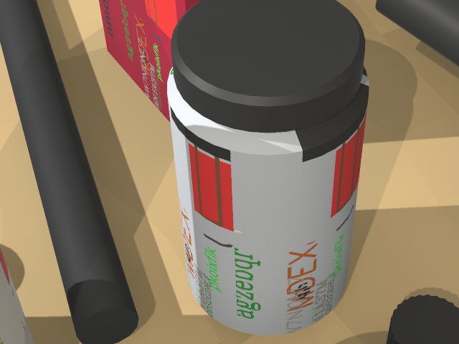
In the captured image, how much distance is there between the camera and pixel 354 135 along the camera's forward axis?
0.938 feet

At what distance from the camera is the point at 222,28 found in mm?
283

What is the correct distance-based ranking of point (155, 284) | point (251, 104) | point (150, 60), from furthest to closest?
point (150, 60), point (155, 284), point (251, 104)

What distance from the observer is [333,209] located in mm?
303

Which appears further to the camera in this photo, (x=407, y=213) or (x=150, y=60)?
(x=150, y=60)

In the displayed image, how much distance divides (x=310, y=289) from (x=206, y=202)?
0.06 m

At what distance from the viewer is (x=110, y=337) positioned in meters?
0.35

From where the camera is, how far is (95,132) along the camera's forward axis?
43.6 centimetres

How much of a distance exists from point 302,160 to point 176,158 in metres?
0.05

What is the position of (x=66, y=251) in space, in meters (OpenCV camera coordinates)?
(-0.066, 0.033, 0.357)

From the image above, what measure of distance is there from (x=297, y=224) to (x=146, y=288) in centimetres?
9.9

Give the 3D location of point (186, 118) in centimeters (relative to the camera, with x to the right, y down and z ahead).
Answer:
(-1.4, -1.7, 28.1)

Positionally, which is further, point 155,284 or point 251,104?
point 155,284

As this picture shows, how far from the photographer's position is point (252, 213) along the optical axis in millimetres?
293

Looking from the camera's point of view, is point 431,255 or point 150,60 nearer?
point 431,255

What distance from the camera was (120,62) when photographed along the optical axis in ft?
1.53

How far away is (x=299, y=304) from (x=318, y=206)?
0.180ft

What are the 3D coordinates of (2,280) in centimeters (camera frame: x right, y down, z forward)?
(-7.3, 3.5, 28.3)

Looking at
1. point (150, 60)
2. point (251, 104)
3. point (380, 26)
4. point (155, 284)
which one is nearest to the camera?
point (251, 104)

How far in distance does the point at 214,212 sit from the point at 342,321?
0.09 metres

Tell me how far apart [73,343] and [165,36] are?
140 mm

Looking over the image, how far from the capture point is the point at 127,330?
0.35 metres

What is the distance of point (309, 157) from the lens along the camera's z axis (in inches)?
10.84
